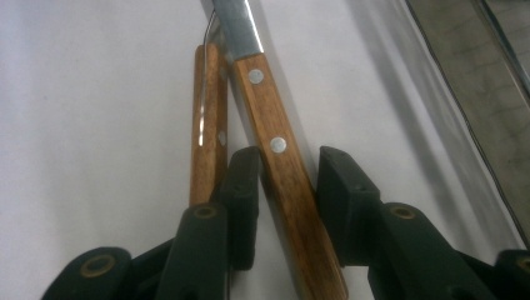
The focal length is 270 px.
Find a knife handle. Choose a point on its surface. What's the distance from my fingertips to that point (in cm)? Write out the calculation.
Where the fingertips would meet: pixel (286, 166), depth ~ 11.2 cm
Knife handle: pixel (319, 279), depth ~ 8.3 cm
Forward = object depth - fingertip depth = 8.3 - 11.2 = -2.9 cm
Right of the fingertips ~ 0.8 cm
Down from the fingertips ~ 3.3 cm
Distance = sqrt(forward**2 + right**2 + down**2) = sqrt((-2.9)**2 + 0.8**2 + 3.3**2) = 4.5 cm
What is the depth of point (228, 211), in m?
0.066
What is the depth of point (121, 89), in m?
0.117
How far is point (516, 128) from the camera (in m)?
0.091
